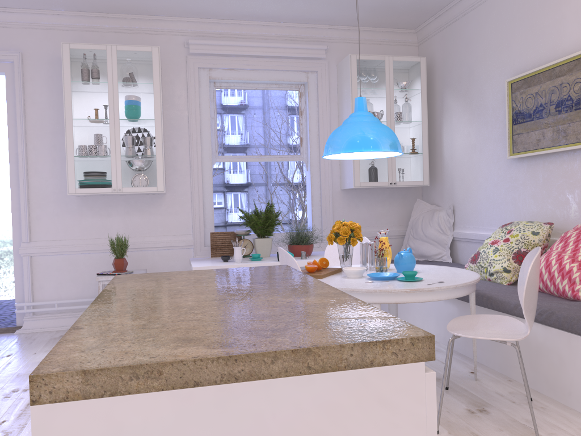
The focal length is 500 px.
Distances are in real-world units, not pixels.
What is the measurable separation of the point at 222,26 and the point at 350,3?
50.5 inches

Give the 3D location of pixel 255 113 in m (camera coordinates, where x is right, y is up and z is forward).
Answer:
(-0.37, 1.09, 5.25)

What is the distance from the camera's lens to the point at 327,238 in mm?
3340

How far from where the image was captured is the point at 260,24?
504 centimetres

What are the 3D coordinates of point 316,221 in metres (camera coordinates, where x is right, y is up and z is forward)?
(0.27, -0.04, 5.31)

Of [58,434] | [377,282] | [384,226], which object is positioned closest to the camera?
[58,434]

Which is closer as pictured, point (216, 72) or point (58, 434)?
point (58, 434)

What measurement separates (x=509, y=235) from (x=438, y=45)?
93.9 inches

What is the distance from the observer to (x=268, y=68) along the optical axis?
5.13 metres

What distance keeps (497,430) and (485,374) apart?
79 centimetres

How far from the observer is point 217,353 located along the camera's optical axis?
2.66 ft

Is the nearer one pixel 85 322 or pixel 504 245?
pixel 85 322

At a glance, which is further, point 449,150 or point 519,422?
point 449,150

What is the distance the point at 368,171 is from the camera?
4975 millimetres

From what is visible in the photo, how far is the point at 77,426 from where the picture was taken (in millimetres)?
750

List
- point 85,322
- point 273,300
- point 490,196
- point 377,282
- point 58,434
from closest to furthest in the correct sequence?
point 58,434, point 85,322, point 273,300, point 377,282, point 490,196

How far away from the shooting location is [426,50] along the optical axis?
5.34 meters

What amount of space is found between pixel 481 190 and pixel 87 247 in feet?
12.0

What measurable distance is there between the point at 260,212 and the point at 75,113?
1.82 m

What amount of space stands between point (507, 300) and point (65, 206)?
3.85 m

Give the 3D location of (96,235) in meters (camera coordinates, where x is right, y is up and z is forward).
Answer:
(-1.84, -0.17, 4.78)

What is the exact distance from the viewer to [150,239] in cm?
488

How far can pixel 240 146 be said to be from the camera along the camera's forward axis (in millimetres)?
5227
